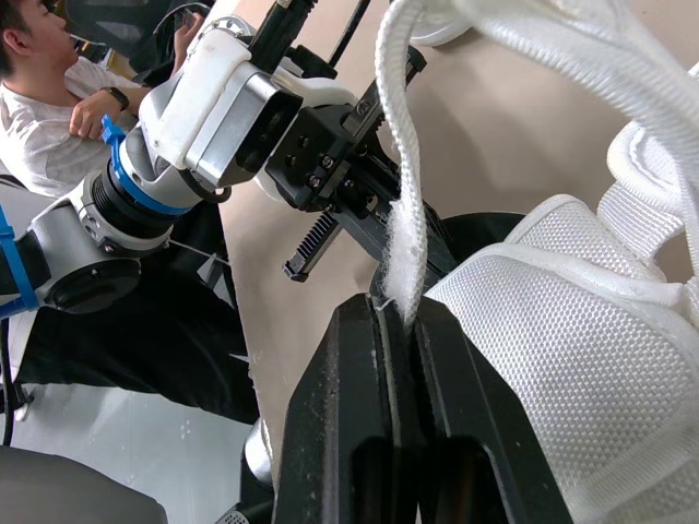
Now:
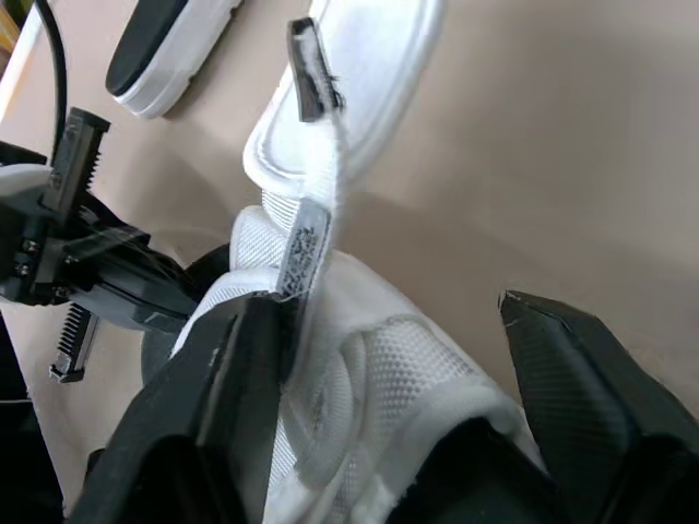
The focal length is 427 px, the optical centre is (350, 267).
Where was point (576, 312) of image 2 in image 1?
on the gripper
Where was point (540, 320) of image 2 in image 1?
on the gripper
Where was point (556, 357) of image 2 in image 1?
on the gripper
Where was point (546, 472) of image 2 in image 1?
on the gripper
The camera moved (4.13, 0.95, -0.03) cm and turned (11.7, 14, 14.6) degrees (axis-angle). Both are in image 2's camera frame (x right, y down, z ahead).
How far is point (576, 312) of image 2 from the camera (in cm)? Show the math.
In image 1: it moves with the camera, so can't triangulate
Depth ~ 7.8 cm
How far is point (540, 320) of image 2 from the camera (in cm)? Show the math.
In image 1: it moves with the camera, so can't triangulate
Depth ~ 7.9 cm
